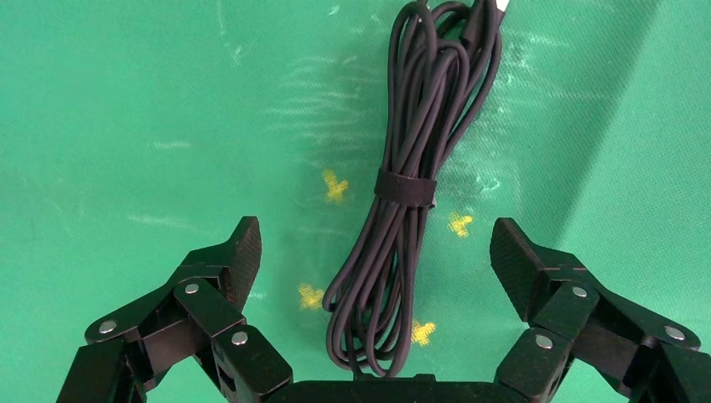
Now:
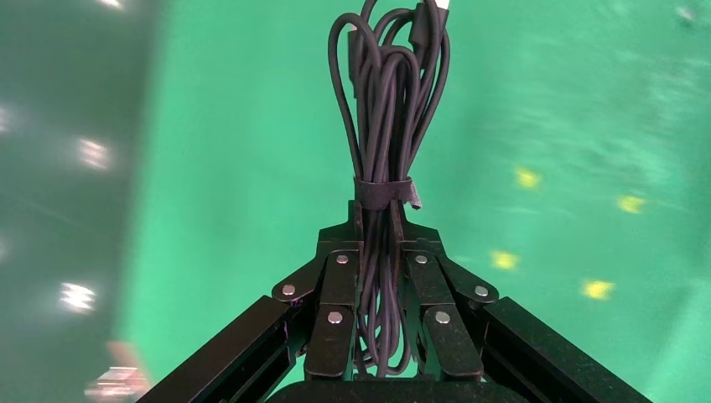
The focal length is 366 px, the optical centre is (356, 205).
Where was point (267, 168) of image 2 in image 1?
out of view
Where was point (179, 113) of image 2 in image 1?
out of view
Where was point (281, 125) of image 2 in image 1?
out of view
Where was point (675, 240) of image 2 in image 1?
[481, 271]
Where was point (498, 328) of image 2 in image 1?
on the gripper
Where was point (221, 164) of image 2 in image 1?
out of view
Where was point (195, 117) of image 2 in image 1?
out of view
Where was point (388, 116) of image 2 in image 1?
moved
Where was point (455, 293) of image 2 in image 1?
on the gripper
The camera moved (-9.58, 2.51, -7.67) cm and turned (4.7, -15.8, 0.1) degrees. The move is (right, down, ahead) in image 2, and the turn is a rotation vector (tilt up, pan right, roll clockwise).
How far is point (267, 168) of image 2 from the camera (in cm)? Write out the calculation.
Match in image 1: out of view, so can't triangulate
Estimated depth: about 29.8 cm
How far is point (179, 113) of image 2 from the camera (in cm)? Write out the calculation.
Match in image 1: out of view, so can't triangulate
Estimated depth: about 30.5 cm
